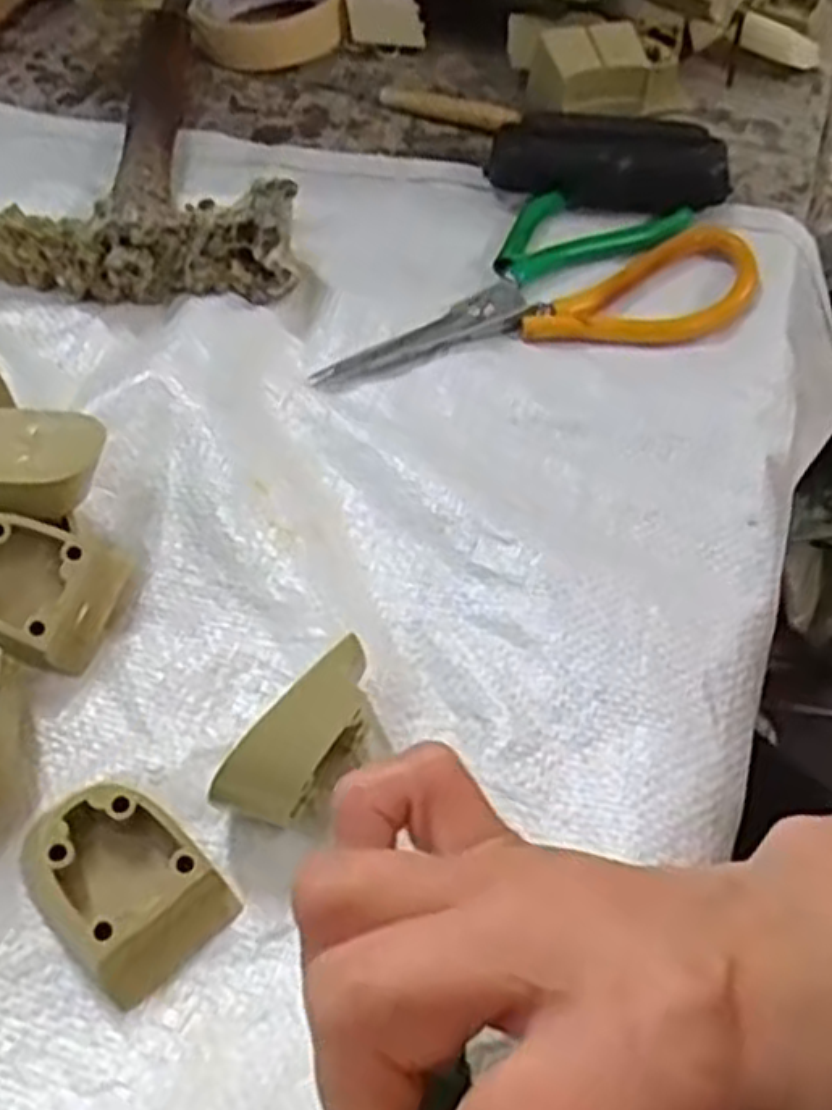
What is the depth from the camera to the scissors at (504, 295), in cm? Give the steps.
Edge pixels: (314, 372), (740, 318)
True size across the view ≈ 18.1 cm
Size in the image = sqrt((740 - 314)^2 + (372 - 318)^2) = 429 px
Focal length ≈ 1090 px
Depth = focal length * true size / size in the image = 1090 * 18.1 / 429 = 46.0 cm
